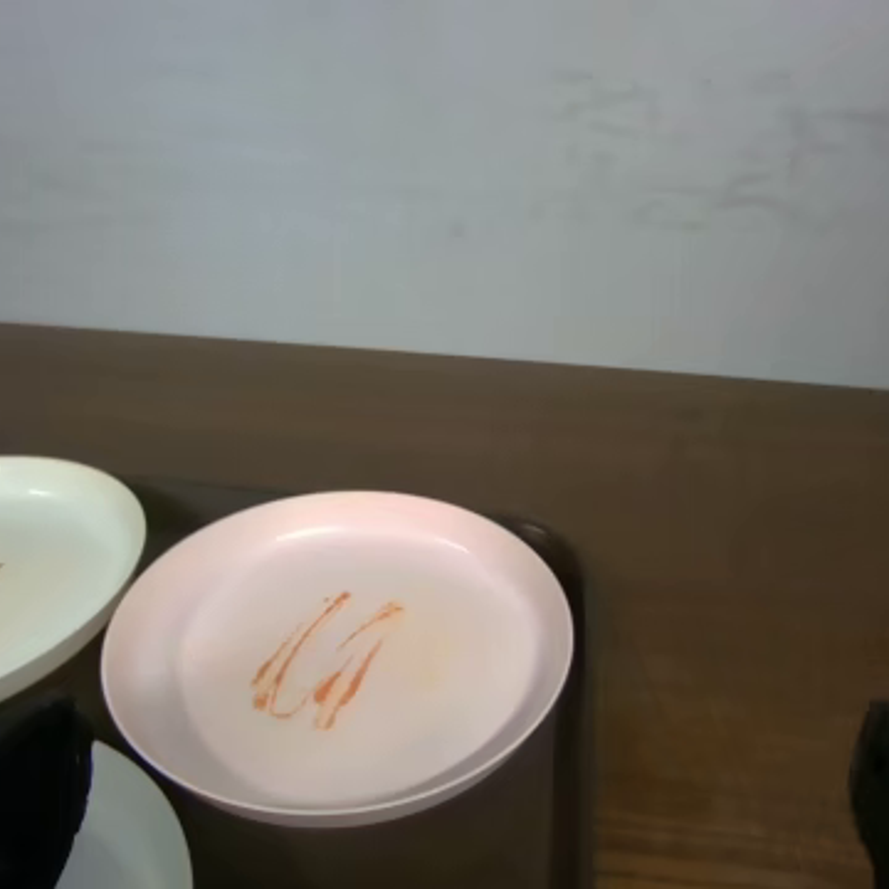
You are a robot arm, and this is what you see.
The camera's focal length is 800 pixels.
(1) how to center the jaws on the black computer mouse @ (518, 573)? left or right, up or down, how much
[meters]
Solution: No black computer mouse in this image.
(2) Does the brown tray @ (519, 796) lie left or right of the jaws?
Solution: right
